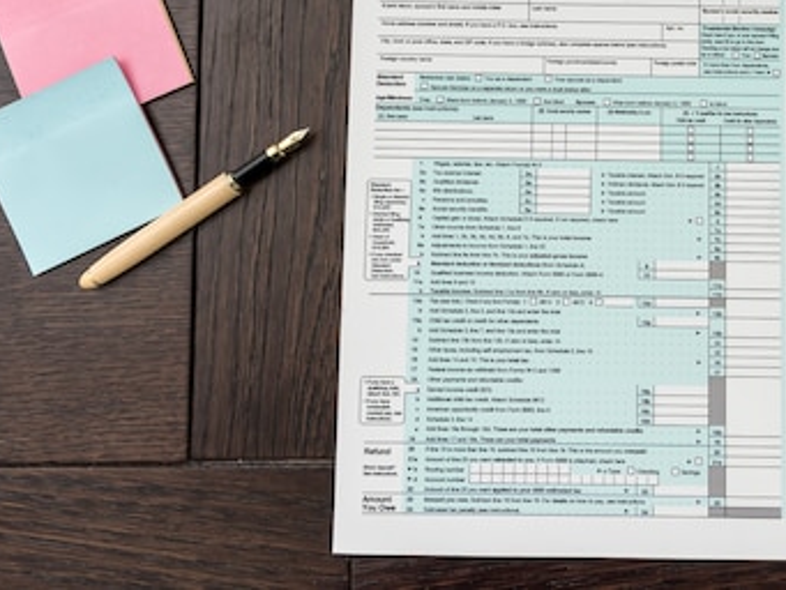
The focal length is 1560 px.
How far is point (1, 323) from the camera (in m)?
0.683
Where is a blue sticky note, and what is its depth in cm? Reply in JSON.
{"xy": [74, 164], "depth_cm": 68.6}
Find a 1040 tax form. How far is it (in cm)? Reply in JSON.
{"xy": [575, 233], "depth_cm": 69.3}
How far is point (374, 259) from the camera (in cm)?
69.0
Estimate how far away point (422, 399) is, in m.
0.683
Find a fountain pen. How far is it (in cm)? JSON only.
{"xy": [190, 213], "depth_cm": 68.1}
